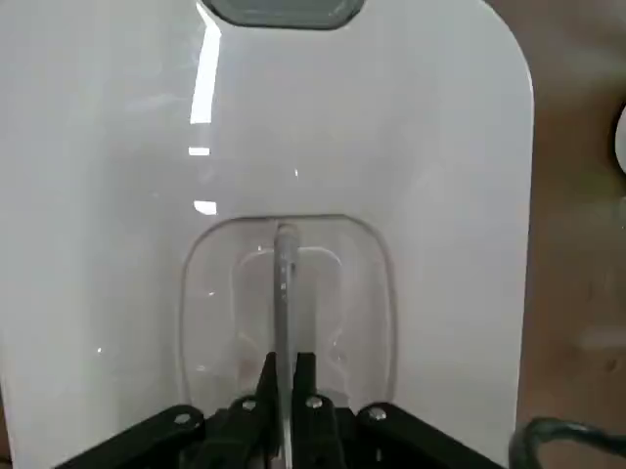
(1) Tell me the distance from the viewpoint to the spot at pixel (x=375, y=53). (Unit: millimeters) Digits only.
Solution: 140
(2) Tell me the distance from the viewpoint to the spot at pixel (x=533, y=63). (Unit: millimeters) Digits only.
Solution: 488
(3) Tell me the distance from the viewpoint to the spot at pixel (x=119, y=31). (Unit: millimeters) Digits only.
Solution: 127
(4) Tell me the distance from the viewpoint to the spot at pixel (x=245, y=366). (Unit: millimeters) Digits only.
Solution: 157
